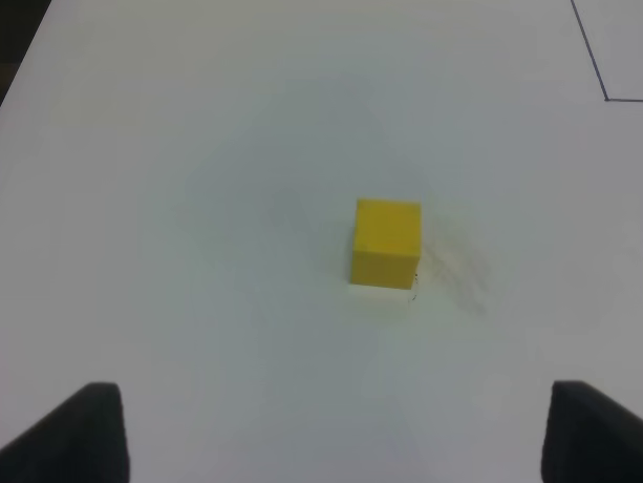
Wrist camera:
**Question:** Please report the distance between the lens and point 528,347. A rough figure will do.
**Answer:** 15 inches

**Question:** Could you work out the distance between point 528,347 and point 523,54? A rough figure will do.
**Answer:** 11 inches

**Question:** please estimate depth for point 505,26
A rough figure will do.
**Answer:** 22 inches

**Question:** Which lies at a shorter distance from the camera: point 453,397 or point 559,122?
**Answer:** point 453,397

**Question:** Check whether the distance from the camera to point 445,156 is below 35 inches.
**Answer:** yes

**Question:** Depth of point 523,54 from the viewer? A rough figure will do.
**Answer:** 21 inches

